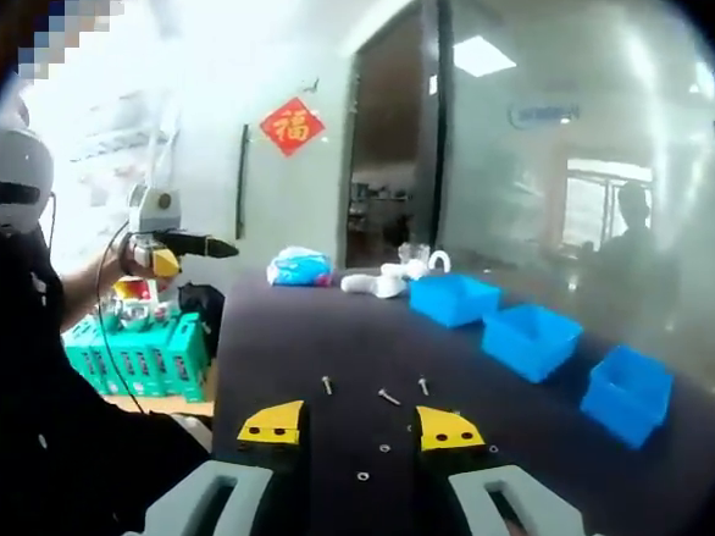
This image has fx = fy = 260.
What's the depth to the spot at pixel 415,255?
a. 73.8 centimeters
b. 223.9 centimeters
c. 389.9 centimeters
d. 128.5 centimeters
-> a
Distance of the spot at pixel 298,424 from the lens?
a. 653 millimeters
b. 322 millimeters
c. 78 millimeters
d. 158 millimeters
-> c
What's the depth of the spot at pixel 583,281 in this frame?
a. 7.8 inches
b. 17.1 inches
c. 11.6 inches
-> b
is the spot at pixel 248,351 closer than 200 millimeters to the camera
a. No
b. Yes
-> a
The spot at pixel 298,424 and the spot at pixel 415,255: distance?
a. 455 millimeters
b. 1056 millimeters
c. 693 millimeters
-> c
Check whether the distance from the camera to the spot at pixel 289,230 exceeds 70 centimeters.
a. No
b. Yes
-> b
